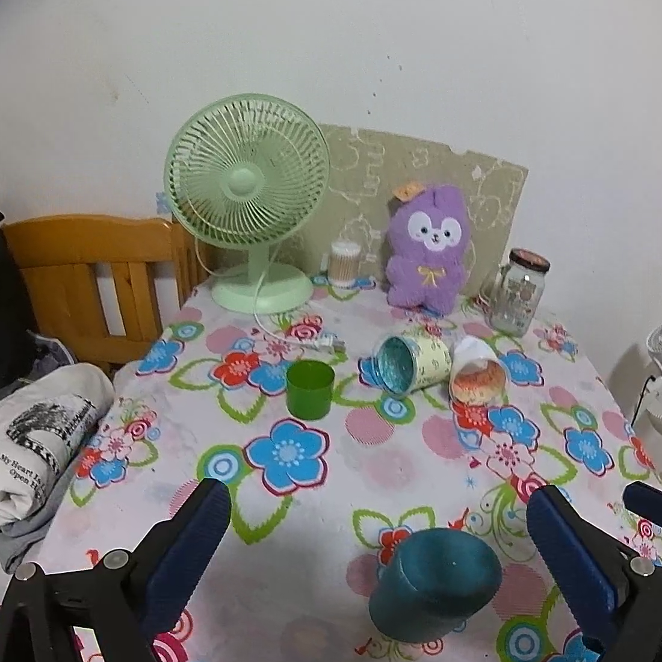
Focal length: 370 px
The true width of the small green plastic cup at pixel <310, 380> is 2 inches.
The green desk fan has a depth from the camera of 14 inches.
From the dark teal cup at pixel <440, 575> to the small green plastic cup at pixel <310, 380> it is 11 inches.
